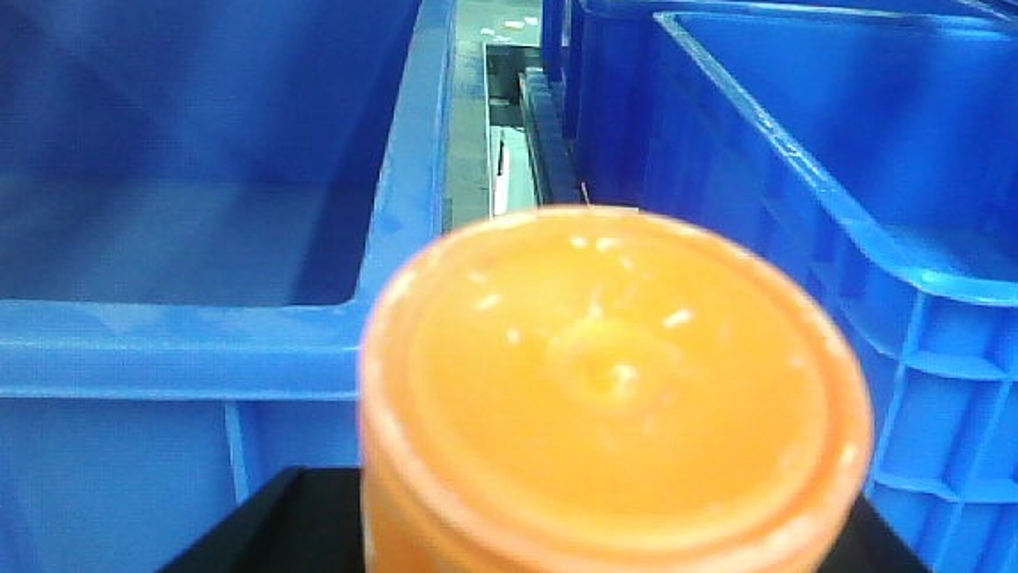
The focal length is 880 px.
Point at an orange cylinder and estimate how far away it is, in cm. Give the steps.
Position in the image: (612, 398)
Edges: (362, 470), (866, 470)
Size in pixels = 866 - 362 = 504 px
Real size ≈ 4.4 cm
Depth = focal length × real size / size in pixels = 880 × 4.4 / 504 = 7.7 cm
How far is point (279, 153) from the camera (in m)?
0.65
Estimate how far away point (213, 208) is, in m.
0.61
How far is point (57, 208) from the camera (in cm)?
59.9
